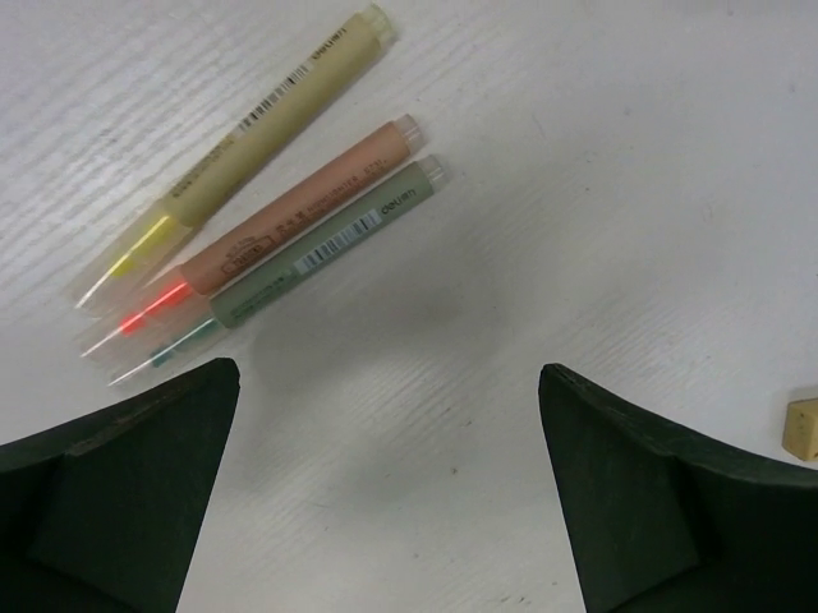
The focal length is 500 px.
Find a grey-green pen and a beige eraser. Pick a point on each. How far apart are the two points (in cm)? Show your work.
Grey-green pen: pixel (174, 335), depth ≈ 15.3 cm
Beige eraser: pixel (802, 414), depth ≈ 19.8 cm
Gap in the image plane ≈ 23.3 cm
Depth gap = 19.8 - 15.3 = 4.5 cm
Straight-line distance = √(gap in the image plane² + depth gap²) = √(23.3² + 4.5²) = 23.7 cm
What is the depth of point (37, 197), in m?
0.14
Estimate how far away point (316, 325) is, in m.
0.16
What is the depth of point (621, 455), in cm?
9.3
